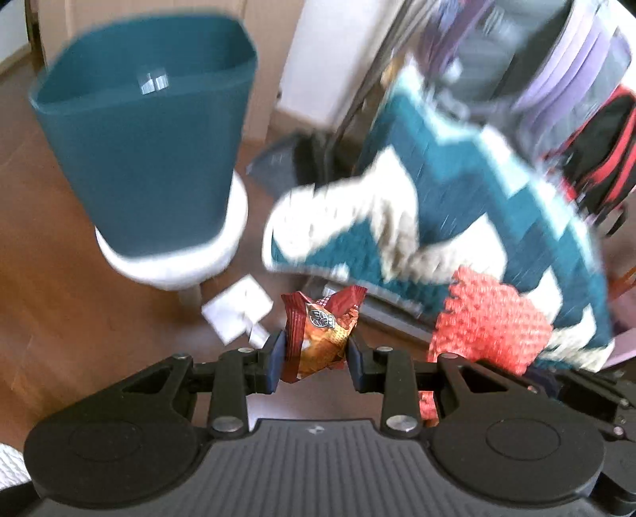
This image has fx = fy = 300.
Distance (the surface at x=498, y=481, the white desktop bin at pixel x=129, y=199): Not in frame.
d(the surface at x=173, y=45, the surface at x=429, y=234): 41 centimetres.
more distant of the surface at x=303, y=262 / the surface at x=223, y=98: The surface at x=303, y=262.
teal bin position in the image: x=146, y=131
